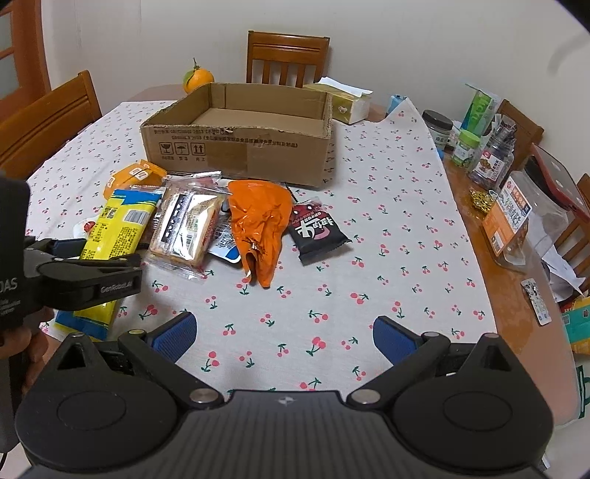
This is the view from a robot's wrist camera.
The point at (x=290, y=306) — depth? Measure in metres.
0.244 m.
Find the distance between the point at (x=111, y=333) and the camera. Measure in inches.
8.0 in.
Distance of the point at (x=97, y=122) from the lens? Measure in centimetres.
Around 50.1 cm.
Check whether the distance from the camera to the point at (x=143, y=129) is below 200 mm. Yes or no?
No.
